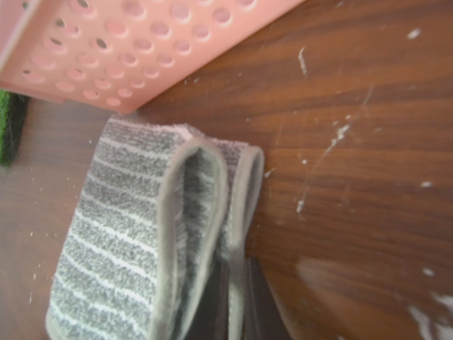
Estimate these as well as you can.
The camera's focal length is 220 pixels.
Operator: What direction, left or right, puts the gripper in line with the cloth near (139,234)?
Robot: left
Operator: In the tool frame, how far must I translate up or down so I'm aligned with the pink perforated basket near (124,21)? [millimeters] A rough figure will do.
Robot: up 93 mm
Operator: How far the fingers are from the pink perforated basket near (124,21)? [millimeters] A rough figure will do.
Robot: 120 mm
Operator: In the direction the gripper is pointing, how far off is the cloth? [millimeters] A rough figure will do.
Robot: 18 mm
